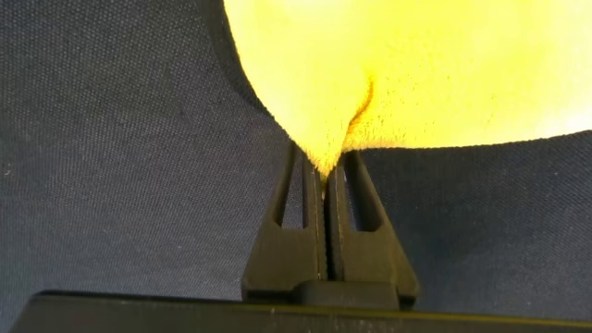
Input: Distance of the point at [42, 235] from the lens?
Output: 7.8in
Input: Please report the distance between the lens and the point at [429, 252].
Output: 8.0in
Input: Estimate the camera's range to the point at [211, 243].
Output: 7.8in
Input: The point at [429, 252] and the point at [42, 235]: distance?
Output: 10.3in
